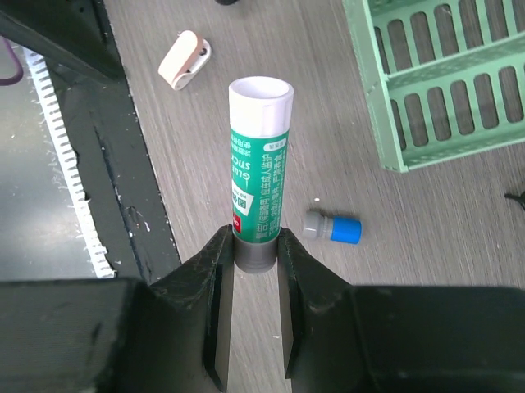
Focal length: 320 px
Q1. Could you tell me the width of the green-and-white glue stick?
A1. 1.8 centimeters.

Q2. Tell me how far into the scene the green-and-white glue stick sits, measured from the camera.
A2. 9.1 centimeters.

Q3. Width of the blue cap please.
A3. 3.0 centimeters.

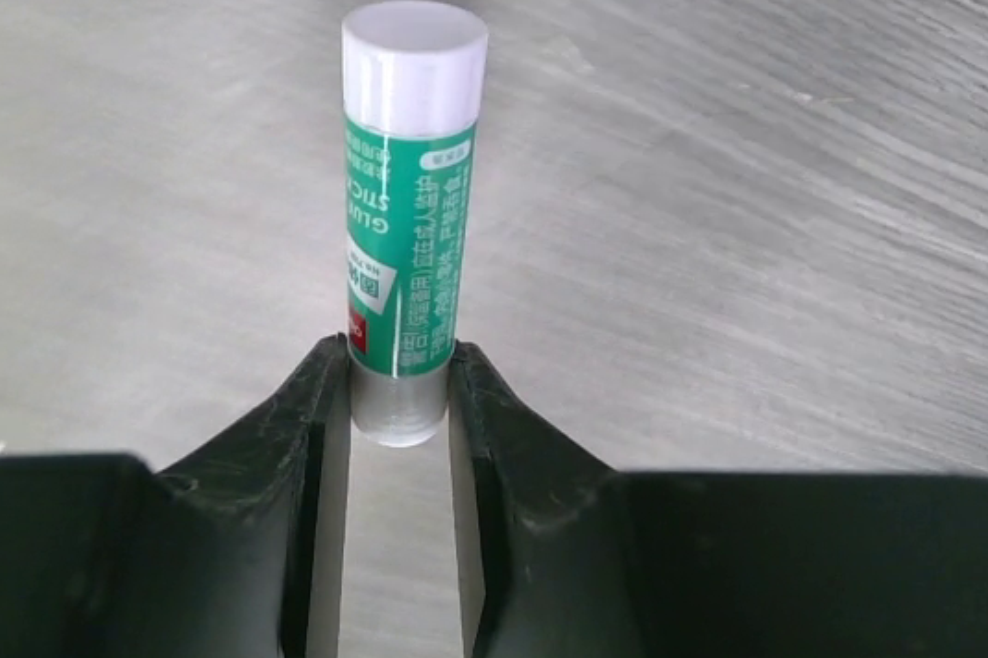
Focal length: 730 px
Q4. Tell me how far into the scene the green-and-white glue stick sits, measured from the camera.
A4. 9.2 centimeters.

